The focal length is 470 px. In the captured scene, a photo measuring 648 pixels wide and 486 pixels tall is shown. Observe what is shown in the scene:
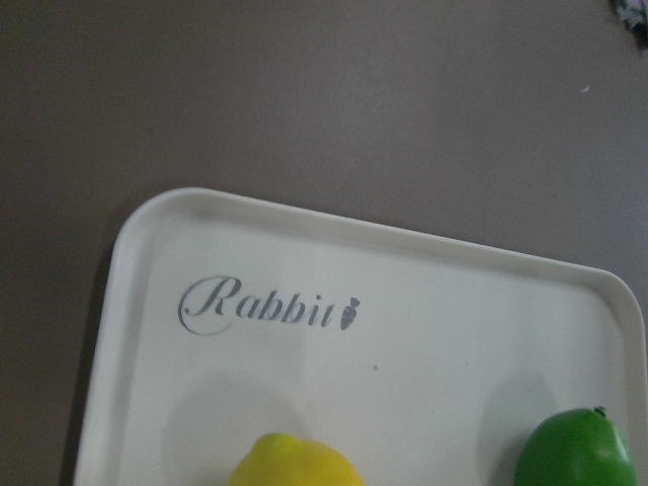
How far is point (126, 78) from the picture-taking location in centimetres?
22.0

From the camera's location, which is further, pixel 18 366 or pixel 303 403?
pixel 303 403

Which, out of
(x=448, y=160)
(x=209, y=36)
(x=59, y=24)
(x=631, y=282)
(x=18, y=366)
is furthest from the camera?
(x=631, y=282)

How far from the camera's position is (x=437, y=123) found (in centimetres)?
28.1

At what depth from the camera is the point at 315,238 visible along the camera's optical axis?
0.238m

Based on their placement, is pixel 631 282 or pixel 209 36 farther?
pixel 631 282

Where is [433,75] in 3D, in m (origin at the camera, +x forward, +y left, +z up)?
(0.287, -0.067, 0.104)

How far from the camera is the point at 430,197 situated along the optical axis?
0.882 ft

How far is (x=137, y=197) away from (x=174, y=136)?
0.116 feet

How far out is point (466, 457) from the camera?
24.4cm

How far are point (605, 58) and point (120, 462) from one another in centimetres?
40.2

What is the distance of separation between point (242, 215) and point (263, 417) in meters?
0.094

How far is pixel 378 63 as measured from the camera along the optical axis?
10.78 inches

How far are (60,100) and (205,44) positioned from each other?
74 millimetres

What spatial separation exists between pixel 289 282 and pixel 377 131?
0.333 feet

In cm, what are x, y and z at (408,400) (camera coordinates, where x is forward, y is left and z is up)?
(23.9, -4.3, -7.8)

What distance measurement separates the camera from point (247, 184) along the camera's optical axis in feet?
0.761

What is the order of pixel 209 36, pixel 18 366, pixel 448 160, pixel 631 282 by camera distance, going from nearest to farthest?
pixel 18 366, pixel 209 36, pixel 448 160, pixel 631 282

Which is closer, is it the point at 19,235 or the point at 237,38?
the point at 19,235

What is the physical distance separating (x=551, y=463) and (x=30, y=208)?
26.3cm

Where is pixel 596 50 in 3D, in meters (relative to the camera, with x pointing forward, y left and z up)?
(0.346, -0.201, 0.145)

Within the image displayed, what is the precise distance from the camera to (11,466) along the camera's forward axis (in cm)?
17.7

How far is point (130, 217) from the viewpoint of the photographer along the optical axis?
0.209m
